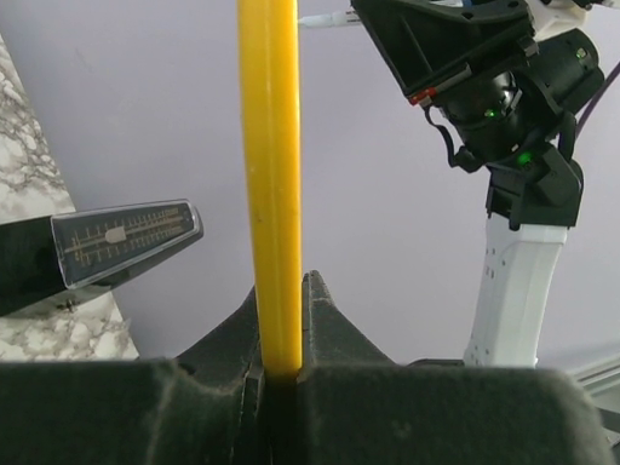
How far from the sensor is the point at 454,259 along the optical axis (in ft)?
2.61

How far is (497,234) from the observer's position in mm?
450

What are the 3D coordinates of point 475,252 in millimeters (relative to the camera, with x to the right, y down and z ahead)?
(278, 33, 794)

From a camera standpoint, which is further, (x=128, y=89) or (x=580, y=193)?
(x=128, y=89)

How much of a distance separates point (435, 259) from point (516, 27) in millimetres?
515

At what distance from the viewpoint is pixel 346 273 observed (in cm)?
78.8

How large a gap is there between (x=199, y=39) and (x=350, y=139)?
276mm

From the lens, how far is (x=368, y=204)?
76.8 centimetres

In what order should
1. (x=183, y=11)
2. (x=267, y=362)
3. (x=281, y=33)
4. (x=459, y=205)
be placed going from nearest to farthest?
(x=281, y=33)
(x=267, y=362)
(x=183, y=11)
(x=459, y=205)

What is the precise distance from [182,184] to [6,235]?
309 millimetres

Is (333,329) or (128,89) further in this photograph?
(128,89)

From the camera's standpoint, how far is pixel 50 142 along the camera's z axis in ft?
2.33

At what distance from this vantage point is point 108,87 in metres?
0.71

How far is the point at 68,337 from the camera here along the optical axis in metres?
0.56

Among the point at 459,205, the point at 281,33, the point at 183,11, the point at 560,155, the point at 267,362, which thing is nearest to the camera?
the point at 281,33

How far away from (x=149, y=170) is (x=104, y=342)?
26.4 cm

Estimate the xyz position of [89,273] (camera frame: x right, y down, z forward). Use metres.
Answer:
(-0.220, 0.040, 0.474)

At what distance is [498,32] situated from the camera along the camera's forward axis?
320mm

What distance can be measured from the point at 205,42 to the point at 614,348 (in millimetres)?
858

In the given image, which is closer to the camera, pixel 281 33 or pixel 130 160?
pixel 281 33

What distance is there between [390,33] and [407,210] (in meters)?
0.48

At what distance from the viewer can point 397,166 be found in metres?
0.76

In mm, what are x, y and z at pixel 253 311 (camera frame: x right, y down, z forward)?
(-13, 18, 107)
